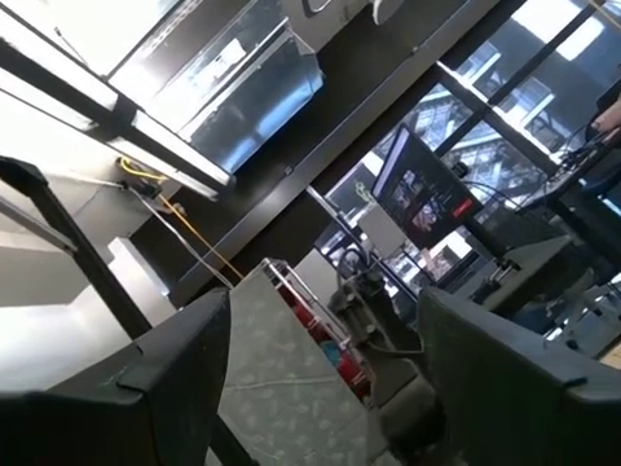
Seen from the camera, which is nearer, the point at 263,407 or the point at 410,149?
the point at 410,149

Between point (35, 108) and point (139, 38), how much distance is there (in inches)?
33.62

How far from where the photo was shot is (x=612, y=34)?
3499 mm

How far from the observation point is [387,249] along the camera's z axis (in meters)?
3.410

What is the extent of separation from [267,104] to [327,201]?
93.0cm

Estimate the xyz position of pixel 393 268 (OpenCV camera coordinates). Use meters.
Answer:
(0.683, 0.292, 3.496)

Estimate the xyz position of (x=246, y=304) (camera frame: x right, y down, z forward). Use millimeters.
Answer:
(-370, 412, 2395)

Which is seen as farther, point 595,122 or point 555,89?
point 555,89

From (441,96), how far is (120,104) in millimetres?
2797

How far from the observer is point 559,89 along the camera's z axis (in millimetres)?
3512

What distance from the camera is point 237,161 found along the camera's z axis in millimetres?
3433

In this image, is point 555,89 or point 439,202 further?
point 555,89

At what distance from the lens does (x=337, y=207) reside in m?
3.516

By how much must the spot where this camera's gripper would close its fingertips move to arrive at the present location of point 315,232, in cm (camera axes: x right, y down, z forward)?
(2.8, -2.5, 338.3)

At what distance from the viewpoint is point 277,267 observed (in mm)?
2625

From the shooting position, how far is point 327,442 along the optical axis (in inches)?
87.61

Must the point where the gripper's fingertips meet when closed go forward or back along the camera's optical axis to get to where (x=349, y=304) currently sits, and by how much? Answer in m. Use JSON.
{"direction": "forward", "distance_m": 0.431}

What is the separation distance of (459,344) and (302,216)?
3.431 metres

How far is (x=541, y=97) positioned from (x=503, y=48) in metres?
0.522

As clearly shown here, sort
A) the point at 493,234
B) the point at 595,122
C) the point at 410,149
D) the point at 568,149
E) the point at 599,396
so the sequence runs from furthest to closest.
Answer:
1. the point at 568,149
2. the point at 595,122
3. the point at 493,234
4. the point at 410,149
5. the point at 599,396

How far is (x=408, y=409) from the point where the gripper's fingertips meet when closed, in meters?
0.330

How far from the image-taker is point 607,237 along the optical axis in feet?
8.299

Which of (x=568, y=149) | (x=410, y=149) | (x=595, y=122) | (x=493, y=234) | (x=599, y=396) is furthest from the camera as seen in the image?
(x=568, y=149)

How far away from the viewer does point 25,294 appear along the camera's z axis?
3237 millimetres

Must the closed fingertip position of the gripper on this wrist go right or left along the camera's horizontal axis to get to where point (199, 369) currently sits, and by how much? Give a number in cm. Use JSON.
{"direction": "left", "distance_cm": 2.6}

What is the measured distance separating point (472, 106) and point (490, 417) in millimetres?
3881

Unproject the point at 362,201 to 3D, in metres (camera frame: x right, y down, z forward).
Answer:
(0.429, -0.263, 3.503)
